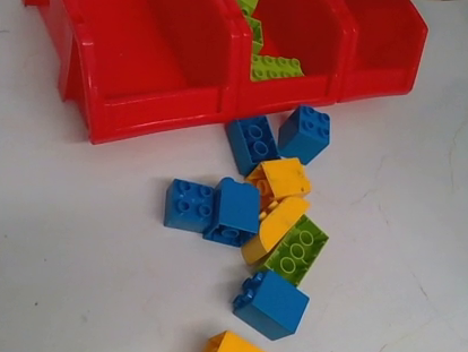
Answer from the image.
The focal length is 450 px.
Input: Which side of the image would the red tray at <153, 42> move toward on its way to the blue lego at <271, 305>, the left or the right?
Output: right
Input: In this wrist-camera shot, is the red tray at <153, 42> to the right or the left of the blue brick at <251, 137>?
Output: left
Input: Judging by the image, which way, down or up, should the blue brick at <251, 137> go to reach the red tray at <153, 42>?
Output: up
Input: Which vertical direction in the frame gets the blue lego at <271, 305> over to the red tray at <153, 42>?
Output: up
Input: Is the blue brick at <251, 137> narrow enough for the fingers, given they open to 20 millimeters? True or false?
Output: false
